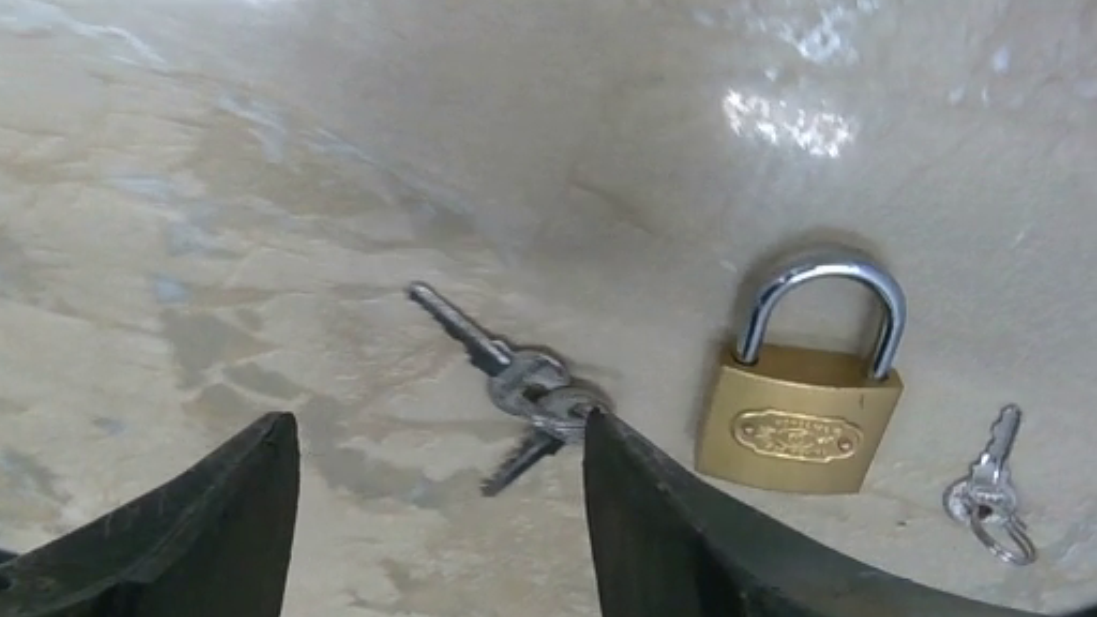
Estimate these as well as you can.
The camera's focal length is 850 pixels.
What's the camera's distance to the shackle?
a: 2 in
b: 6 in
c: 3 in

b

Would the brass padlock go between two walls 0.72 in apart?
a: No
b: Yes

a

